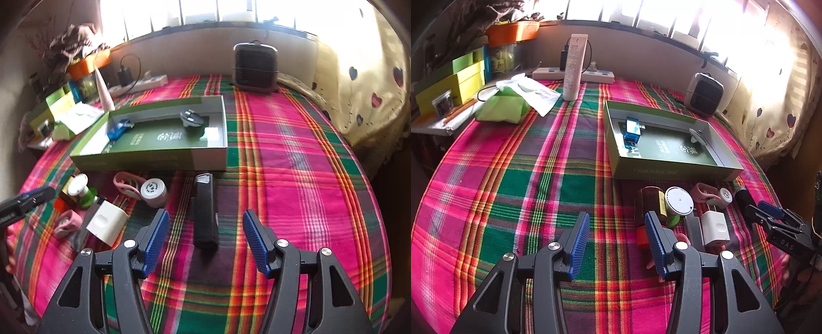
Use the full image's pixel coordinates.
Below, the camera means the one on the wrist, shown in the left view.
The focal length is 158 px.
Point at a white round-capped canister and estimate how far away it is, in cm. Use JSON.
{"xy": [153, 192], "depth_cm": 15.3}
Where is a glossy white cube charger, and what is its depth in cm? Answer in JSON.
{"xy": [108, 222], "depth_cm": 12.9}
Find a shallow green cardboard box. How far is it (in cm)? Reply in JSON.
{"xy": [144, 160], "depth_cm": 18.1}
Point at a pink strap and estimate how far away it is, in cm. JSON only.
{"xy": [128, 183], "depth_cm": 17.0}
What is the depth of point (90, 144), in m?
0.233
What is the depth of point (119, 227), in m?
0.137
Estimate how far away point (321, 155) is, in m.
0.192
